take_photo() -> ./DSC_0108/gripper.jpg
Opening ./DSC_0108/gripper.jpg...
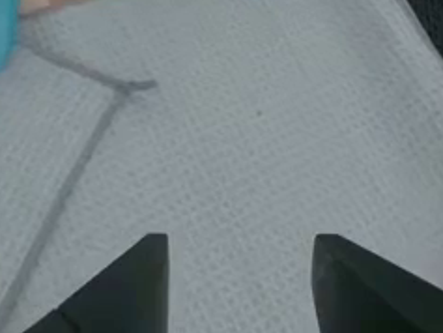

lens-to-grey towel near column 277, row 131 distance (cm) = 41.6
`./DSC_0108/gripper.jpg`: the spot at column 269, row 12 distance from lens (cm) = 45.5
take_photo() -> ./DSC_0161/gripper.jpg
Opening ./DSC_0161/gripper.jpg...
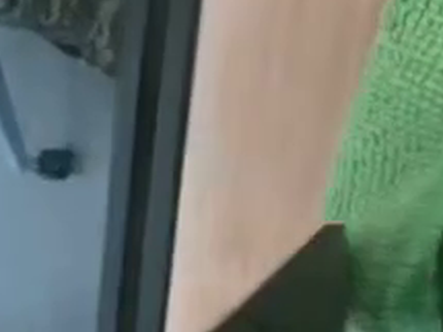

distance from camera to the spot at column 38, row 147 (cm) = 126.1
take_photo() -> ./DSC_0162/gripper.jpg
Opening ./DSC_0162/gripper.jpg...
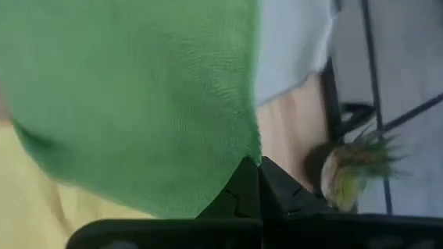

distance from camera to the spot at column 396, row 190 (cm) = 205.8
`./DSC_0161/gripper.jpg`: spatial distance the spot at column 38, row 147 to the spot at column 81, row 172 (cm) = 9.9
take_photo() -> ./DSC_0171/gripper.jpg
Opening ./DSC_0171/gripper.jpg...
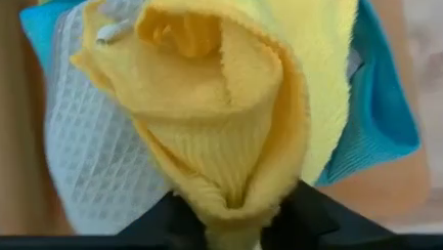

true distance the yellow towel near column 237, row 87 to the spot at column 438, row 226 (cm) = 27.2
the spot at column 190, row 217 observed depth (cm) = 6.6
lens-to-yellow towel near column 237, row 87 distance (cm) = 8.0
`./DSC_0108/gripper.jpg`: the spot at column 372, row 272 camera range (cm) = 8.9
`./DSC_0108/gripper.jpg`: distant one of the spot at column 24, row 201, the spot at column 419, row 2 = spot at column 419, row 2
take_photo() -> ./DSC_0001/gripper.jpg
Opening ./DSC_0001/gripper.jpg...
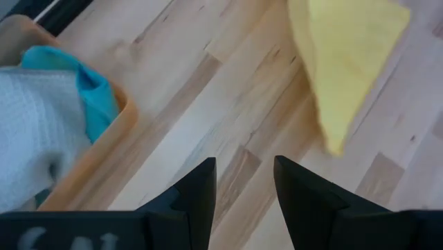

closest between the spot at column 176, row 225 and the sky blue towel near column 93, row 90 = spot at column 176, row 225
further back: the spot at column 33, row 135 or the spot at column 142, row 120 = spot at column 142, row 120
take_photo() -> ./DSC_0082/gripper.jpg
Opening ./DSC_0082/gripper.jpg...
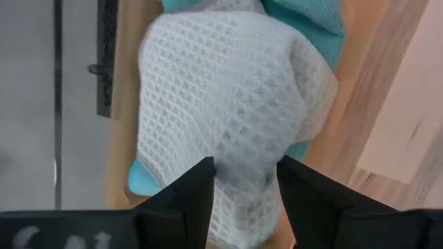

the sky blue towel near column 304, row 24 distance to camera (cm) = 16.2
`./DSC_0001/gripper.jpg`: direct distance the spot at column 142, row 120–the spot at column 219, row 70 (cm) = 13.6
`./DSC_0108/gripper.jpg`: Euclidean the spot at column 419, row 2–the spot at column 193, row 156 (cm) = 58.9
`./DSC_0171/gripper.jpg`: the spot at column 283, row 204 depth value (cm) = 7.5
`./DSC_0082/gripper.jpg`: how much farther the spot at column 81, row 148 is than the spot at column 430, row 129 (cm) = 141.2
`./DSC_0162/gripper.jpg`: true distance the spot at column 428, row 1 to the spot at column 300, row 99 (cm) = 239.1
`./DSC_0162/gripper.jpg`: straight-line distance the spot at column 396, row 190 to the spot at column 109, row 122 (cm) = 245.9
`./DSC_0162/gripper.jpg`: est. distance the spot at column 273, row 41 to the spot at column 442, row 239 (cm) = 37.9
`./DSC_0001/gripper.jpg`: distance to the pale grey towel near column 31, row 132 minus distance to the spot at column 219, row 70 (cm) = -11.0
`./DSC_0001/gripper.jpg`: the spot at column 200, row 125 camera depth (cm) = 32.4
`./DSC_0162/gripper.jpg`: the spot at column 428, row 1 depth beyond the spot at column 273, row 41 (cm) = 160.0
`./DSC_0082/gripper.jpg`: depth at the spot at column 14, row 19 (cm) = 155.5
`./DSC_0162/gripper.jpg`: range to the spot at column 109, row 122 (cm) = 24.1
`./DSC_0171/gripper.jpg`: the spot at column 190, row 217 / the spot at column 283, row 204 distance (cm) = 2.2
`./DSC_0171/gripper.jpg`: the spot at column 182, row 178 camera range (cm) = 7.9
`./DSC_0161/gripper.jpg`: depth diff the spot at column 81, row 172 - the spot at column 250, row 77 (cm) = 106.9
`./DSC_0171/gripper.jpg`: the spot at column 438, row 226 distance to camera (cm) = 27.5
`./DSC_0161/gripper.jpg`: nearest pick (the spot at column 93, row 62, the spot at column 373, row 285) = spot at column 373, row 285
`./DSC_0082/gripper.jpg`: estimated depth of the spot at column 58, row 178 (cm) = 176.6
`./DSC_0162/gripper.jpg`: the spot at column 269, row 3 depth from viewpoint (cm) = 37.2
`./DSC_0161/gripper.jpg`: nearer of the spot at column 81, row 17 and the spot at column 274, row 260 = spot at column 274, row 260
